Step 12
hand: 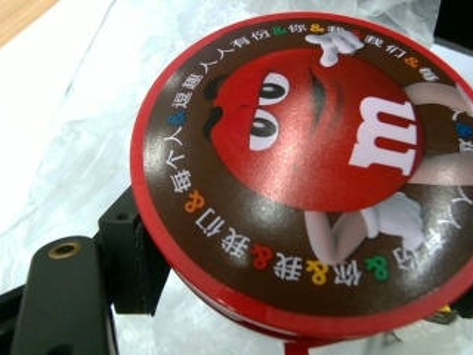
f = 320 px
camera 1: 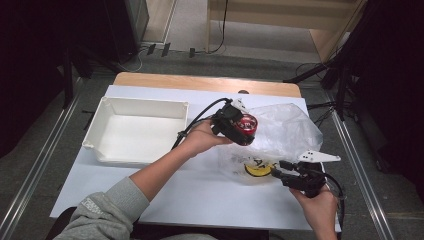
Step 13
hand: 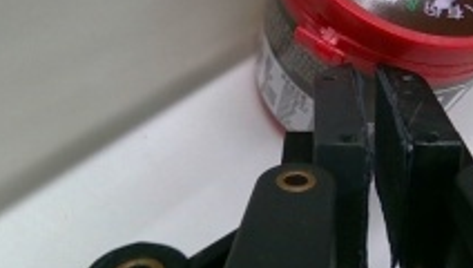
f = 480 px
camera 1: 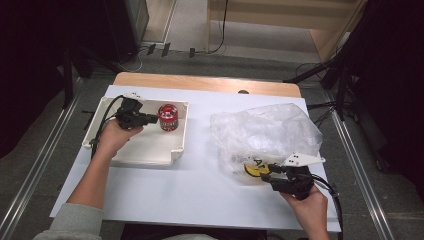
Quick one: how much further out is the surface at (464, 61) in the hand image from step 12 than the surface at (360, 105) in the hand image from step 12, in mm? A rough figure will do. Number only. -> 212
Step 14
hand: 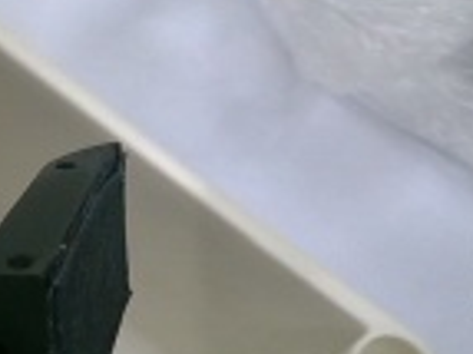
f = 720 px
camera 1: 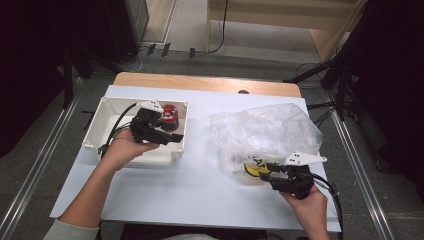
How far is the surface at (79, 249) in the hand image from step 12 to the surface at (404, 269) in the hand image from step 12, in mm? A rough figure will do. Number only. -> 70
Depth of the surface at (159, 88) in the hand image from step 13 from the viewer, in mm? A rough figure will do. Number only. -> 169
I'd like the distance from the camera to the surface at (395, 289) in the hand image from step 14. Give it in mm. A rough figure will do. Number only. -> 236
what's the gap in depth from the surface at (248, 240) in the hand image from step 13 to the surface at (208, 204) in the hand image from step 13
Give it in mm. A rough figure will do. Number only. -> 101
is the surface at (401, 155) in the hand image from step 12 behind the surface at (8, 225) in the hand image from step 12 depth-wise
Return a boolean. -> false
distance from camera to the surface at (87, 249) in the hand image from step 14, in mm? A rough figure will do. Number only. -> 84
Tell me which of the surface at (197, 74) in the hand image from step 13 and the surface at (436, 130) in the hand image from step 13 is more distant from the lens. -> surface at (197, 74) in the hand image from step 13
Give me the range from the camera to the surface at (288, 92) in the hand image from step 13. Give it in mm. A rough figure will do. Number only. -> 142
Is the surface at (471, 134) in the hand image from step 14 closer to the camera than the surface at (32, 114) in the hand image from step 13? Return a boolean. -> false
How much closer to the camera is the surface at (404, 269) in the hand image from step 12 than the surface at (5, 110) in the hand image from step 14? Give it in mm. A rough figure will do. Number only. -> 105
